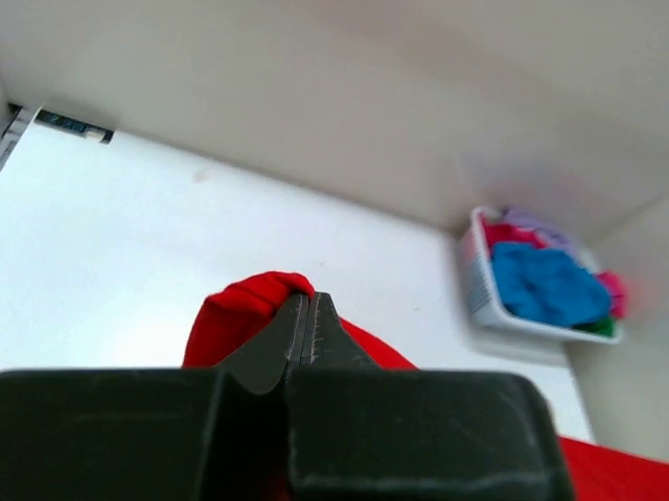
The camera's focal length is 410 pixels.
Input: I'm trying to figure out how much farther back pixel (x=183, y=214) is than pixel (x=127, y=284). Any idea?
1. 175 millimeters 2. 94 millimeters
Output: 2
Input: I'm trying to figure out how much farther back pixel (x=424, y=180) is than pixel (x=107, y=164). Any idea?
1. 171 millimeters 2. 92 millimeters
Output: 1
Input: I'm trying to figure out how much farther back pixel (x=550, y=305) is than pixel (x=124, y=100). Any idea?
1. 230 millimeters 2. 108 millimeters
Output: 2
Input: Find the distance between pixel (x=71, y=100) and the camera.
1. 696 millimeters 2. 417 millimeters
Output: 1
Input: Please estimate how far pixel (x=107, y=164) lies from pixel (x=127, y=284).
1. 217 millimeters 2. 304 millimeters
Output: 1
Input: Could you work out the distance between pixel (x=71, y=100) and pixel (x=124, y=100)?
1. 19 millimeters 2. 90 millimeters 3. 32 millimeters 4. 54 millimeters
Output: 2
